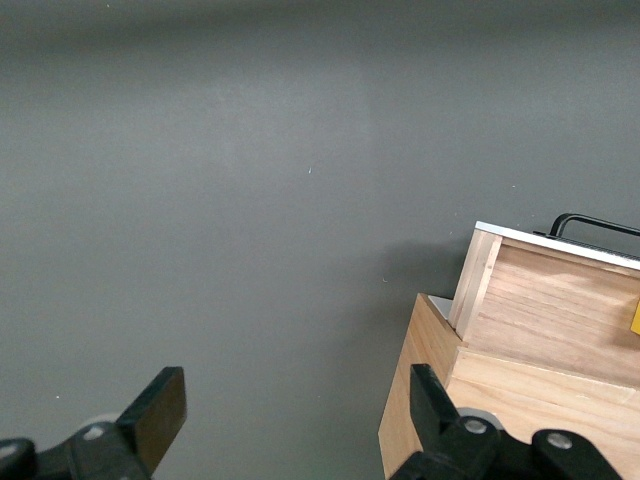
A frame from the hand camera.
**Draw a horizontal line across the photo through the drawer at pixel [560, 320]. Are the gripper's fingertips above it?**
no

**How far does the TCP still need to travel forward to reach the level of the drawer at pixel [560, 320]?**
31 centimetres

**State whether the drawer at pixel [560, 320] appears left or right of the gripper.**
right

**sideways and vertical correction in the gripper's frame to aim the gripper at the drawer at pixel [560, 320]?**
right: 30 centimetres and down: 6 centimetres

